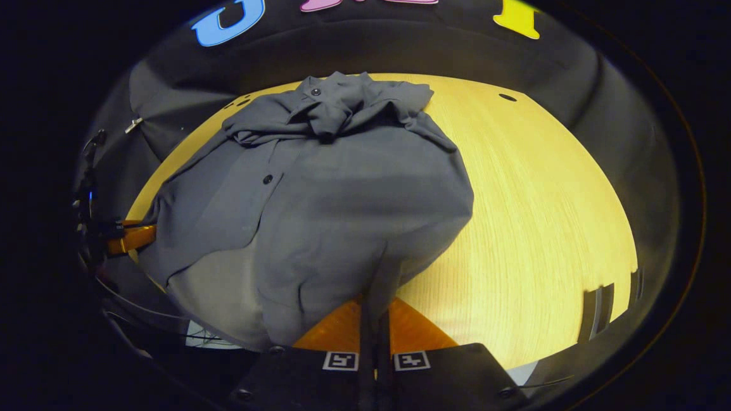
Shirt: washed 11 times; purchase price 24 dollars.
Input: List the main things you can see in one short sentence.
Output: I can see a grey shirt, a wooden table, orange gripper fingers, colourful letters and a dark backdrop.
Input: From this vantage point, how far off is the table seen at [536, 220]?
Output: around 16.1 cm
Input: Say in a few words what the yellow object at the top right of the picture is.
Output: A yellow letter cutout
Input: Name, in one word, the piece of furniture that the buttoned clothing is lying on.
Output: Table
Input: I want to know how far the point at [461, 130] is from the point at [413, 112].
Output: around 8.3 cm
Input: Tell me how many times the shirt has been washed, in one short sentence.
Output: The shirt has been washed 11 times.
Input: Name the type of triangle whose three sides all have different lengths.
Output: A scalene triangle
